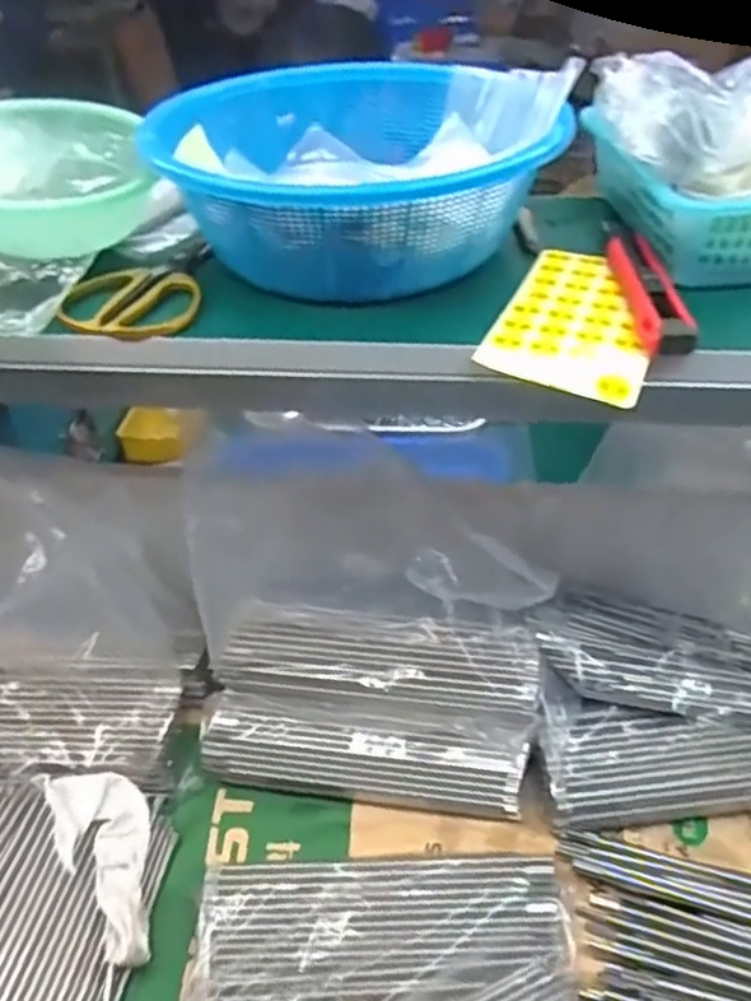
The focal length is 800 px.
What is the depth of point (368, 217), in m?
0.51
